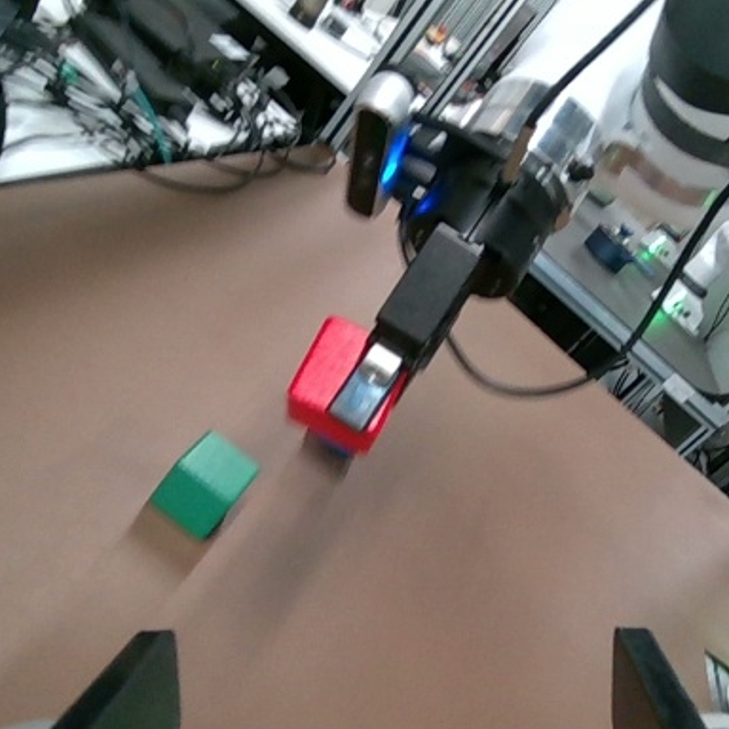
Compared with the fingertips, the green cube sits off to the side by 0.160 m left.
The range from the camera to the green cube is 0.522 m.
